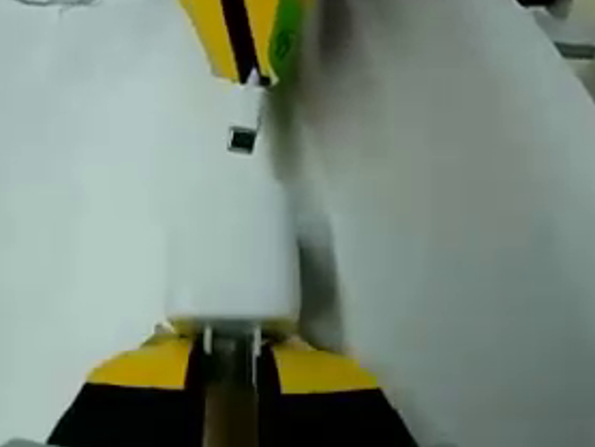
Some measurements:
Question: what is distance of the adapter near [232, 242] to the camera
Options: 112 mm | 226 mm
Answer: 112 mm

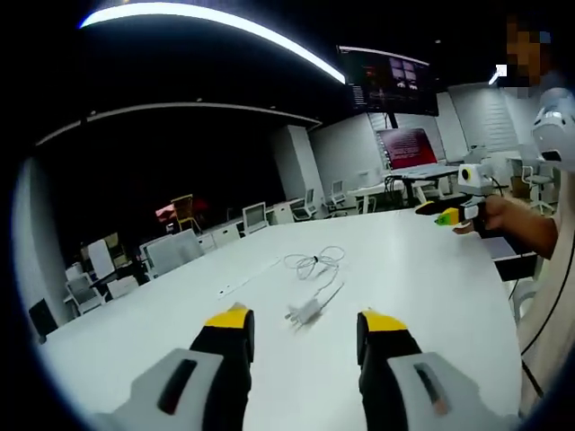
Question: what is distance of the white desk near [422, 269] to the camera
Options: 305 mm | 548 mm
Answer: 305 mm

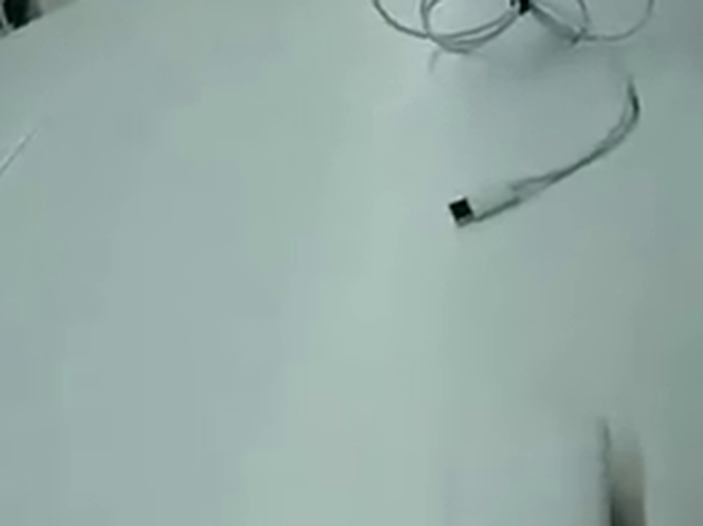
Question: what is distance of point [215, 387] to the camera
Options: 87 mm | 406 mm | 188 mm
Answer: 188 mm

